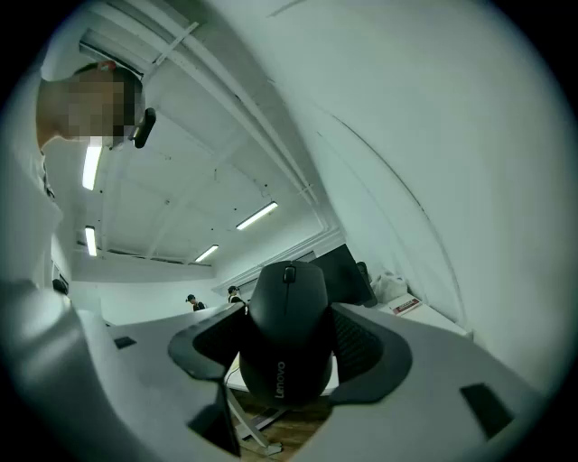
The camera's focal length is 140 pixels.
Query: Which has the larger distance to the camera, the point at column 380, row 241 or the black mouse at pixel column 287, row 335?
Result: The point at column 380, row 241
Query: depth from camera for the point at column 286, row 271
(in centimeters) Roughly is fine. Spell it out.
Result: Eleven centimetres
Query: farther from camera: the point at column 270, row 205 or the point at column 189, row 268?
Result: The point at column 189, row 268
Query: Is the point at column 358, row 209 further away from the camera than the point at column 309, row 163?
Result: No
Query: Work out how far the point at column 290, row 222 is from the camera's viewpoint. (in centimeters) Roughly is fine. Spell it out.
Result: Three hundred ninety centimetres
Query: Measure the black mouse at pixel column 287, row 335 to the point at column 380, row 241, straight line. (in centimeters) Roughly is fine. Spell it out.
Result: One hundred nine centimetres
